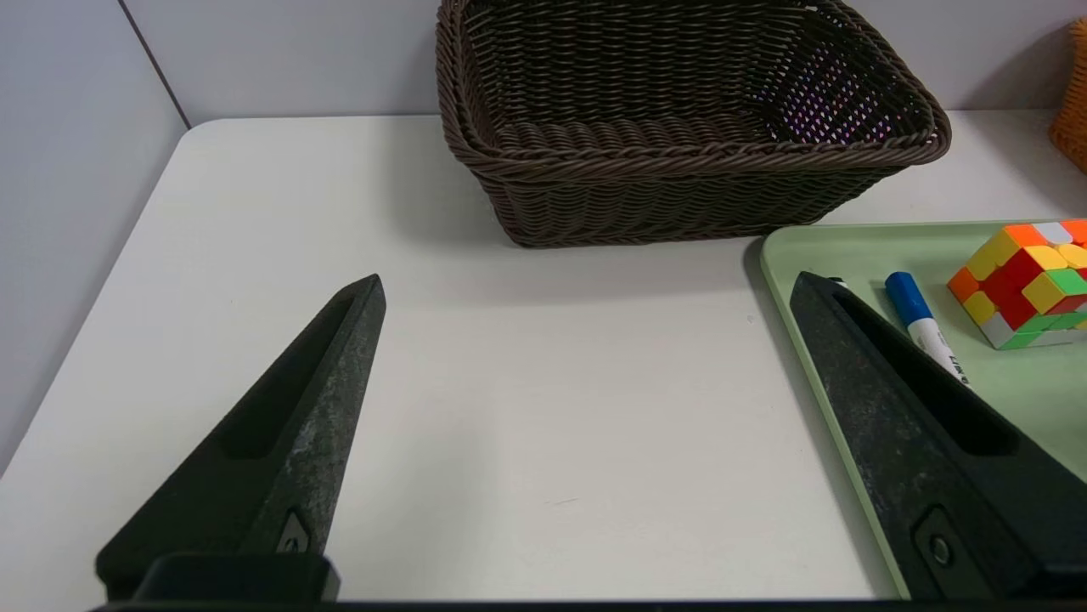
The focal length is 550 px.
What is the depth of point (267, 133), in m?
0.445
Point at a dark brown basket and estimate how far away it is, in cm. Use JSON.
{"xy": [658, 120], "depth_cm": 45.8}
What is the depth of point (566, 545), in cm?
26.2
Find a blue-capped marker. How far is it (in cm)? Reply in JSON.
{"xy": [903, 291], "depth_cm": 34.6}
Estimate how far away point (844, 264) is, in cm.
37.6
